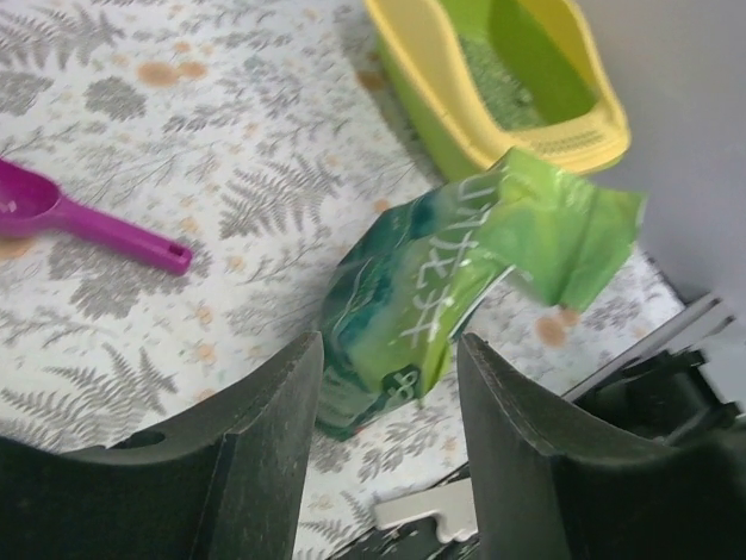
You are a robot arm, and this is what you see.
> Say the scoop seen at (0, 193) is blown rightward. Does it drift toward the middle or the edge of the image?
The middle.
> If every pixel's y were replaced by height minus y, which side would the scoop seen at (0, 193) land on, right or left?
Left.
